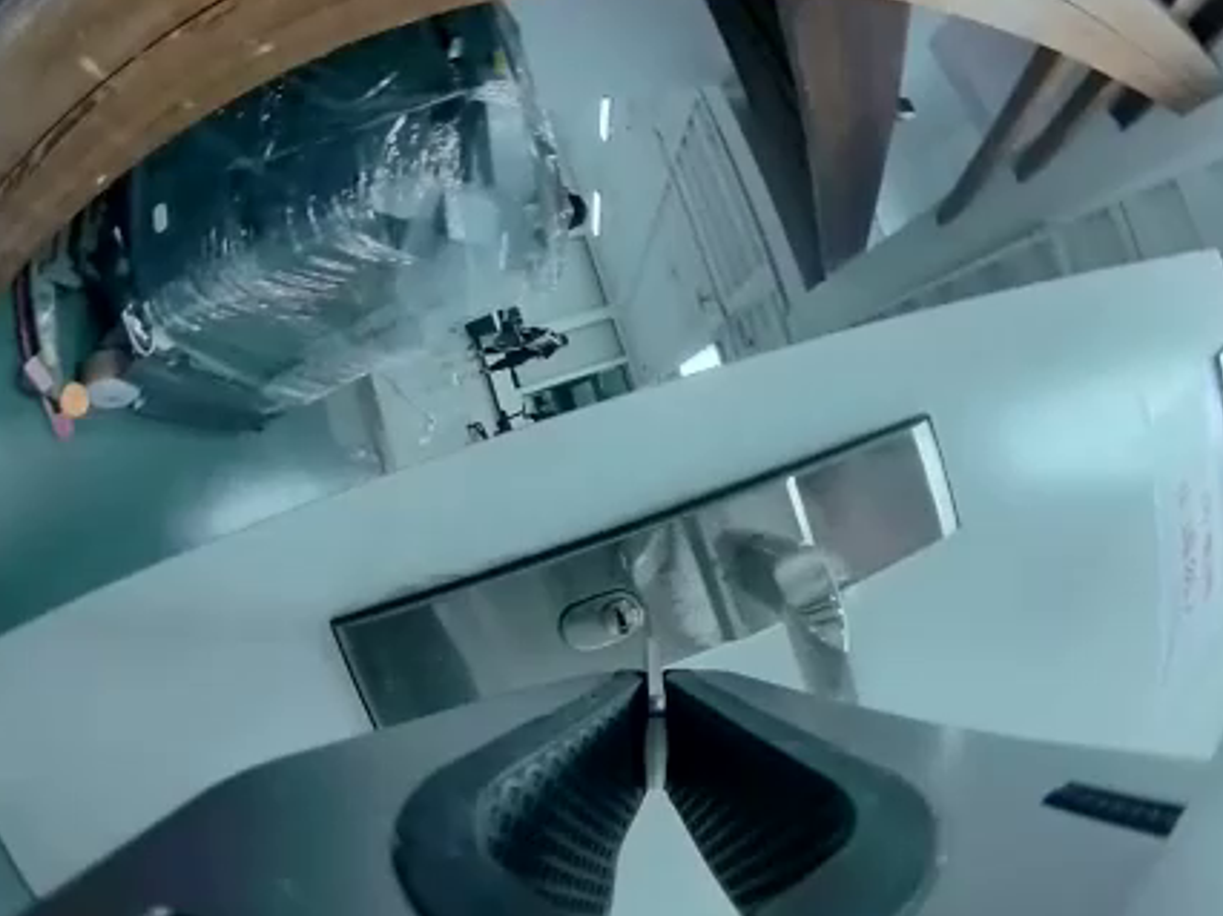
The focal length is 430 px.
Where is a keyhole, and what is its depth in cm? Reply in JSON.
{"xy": [601, 621], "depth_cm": 19.2}
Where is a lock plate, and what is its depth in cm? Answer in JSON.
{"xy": [480, 644], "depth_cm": 18.5}
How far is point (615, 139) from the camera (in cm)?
324.1
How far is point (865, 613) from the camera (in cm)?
22.1
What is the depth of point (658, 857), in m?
0.196
